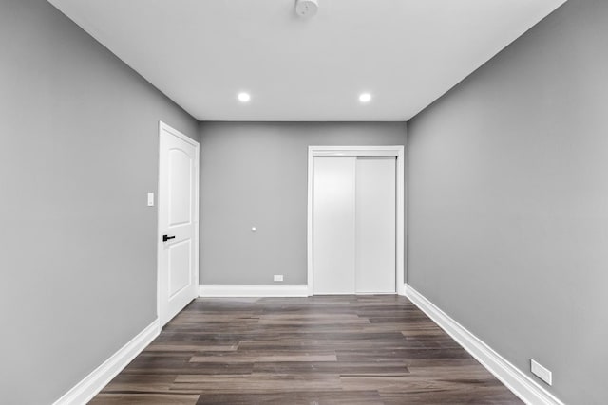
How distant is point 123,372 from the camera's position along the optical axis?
2281 mm

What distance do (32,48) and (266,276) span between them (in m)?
3.26

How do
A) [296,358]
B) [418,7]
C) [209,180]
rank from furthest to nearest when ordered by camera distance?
[209,180]
[296,358]
[418,7]

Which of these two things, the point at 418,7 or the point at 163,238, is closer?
the point at 418,7

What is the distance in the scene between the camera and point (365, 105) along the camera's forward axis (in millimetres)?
3402

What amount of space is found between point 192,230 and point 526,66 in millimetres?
3740

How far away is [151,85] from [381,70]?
7.03 feet

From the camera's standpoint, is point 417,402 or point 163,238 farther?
point 163,238

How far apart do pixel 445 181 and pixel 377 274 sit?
172 cm

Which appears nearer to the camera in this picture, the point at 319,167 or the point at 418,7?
the point at 418,7

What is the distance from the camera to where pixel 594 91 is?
1543 millimetres

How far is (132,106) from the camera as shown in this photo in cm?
253

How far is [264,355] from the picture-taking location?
2.53m

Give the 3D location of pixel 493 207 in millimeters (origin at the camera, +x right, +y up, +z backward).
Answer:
(1485, -37, -2320)

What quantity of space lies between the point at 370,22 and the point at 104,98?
194cm

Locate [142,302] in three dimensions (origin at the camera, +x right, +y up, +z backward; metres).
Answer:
(-1.46, -0.90, -2.68)

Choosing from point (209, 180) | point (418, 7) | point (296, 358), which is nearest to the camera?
point (418, 7)

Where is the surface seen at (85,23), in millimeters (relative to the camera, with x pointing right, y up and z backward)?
(-1389, 1144, -1887)

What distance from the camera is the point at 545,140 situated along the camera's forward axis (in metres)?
1.83

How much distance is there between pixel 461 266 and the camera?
2768 mm

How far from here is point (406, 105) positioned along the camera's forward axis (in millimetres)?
3434

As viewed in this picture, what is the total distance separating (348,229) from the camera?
164 inches

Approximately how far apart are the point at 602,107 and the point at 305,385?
242cm
